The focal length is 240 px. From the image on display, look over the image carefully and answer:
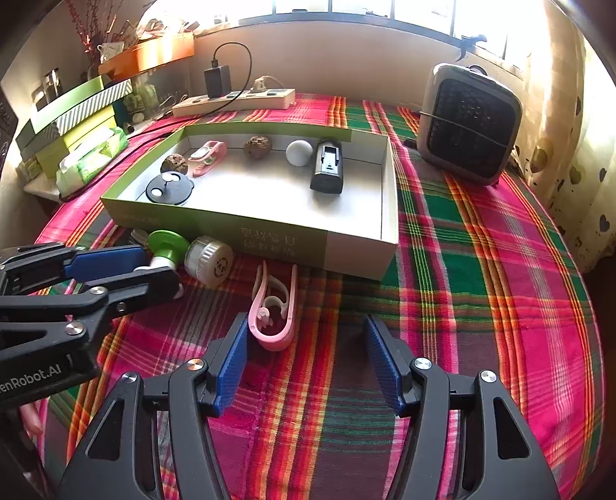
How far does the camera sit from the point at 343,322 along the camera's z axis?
0.126 meters

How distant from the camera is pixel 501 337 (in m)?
0.112

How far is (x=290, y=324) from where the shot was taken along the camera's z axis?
0.372 ft

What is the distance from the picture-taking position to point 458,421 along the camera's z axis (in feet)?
0.279

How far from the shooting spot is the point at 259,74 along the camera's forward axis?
450 mm

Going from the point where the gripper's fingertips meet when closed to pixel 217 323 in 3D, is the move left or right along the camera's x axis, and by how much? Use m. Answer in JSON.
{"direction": "left", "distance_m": 0.051}

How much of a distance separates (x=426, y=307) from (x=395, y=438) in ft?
0.260

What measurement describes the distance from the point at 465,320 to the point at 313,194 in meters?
0.150

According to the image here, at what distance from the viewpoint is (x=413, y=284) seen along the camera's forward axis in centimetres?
14.0

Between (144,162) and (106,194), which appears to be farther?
(144,162)

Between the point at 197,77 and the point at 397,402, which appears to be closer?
the point at 397,402

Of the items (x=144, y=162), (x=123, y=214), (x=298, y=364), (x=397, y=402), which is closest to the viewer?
(x=397, y=402)

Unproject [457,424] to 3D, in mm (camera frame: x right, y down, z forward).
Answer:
(81, 89, 84)

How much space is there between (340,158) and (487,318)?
0.575 ft

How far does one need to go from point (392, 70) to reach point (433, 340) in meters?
0.541

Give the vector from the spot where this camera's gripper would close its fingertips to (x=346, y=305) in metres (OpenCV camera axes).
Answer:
(0.022, -0.010, 0.002)

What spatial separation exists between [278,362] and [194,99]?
1.756 ft

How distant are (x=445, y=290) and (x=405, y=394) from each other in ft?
0.316

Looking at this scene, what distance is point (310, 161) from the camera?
22.0 centimetres

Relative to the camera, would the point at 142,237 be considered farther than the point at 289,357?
Yes

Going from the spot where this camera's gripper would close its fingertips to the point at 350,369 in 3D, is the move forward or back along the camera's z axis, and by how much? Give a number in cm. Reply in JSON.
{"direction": "back", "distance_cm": 2.0}

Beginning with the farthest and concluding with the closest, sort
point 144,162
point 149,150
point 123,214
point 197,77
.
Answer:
1. point 197,77
2. point 149,150
3. point 144,162
4. point 123,214

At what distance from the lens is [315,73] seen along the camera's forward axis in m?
0.427

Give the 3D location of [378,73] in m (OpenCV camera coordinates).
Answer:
(0.161, -0.411, 0.389)

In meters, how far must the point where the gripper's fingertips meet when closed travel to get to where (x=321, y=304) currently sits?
0.013

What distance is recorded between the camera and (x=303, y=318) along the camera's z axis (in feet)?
0.417

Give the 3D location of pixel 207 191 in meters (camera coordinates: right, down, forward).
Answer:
(-0.089, -0.060, 0.196)
